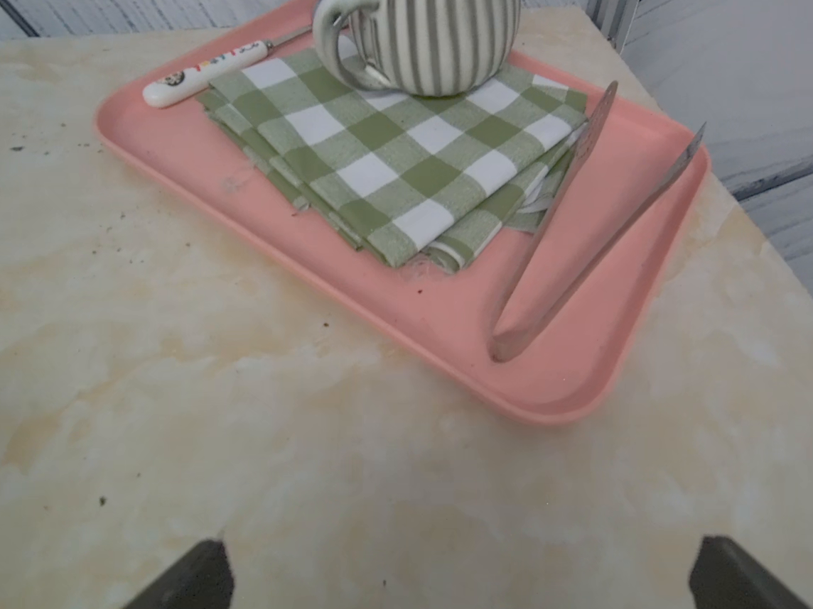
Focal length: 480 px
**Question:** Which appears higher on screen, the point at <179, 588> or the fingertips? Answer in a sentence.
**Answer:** In the photo, the fingertips appear higher than the point at <179, 588>.

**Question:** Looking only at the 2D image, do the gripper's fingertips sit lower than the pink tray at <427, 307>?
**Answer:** Yes.

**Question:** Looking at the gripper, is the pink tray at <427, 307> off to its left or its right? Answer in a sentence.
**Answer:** With the gripper as reference, the pink tray at <427, 307> sits to the left.

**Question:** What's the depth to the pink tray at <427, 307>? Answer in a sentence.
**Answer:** From the lens, the pink tray at <427, 307> is about 20.6 cm away.

